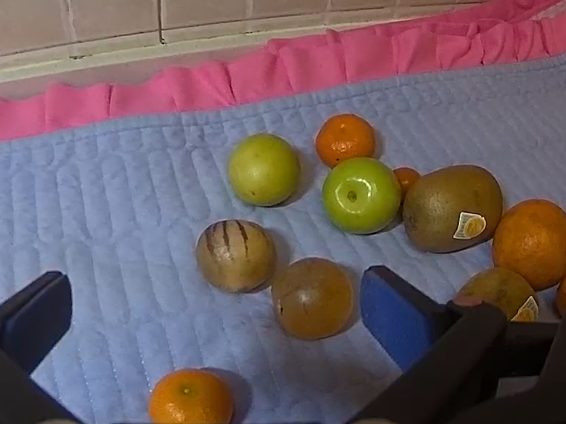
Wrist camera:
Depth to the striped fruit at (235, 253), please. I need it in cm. ~28.7 centimetres
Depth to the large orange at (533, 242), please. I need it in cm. ~28.2 centimetres
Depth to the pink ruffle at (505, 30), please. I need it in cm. ~47.7 centimetres
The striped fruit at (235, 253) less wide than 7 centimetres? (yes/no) yes
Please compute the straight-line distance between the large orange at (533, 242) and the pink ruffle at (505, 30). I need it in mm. ~279 millimetres
